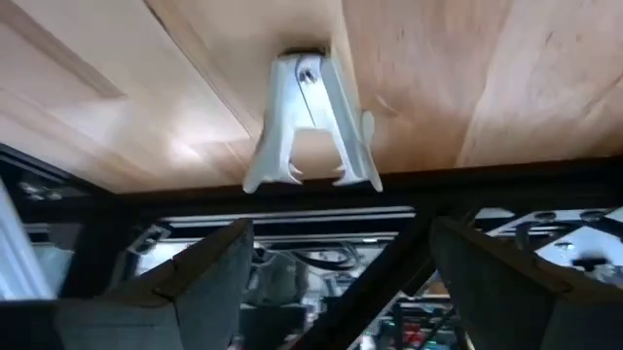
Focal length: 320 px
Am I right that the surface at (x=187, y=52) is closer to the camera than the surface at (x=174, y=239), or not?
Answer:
yes
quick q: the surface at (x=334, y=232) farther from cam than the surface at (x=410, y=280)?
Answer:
yes
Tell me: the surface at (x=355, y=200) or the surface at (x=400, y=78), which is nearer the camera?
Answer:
the surface at (x=400, y=78)
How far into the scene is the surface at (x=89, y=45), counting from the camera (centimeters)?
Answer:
9.6 centimeters
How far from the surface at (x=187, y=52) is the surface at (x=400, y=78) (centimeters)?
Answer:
7.0 centimeters
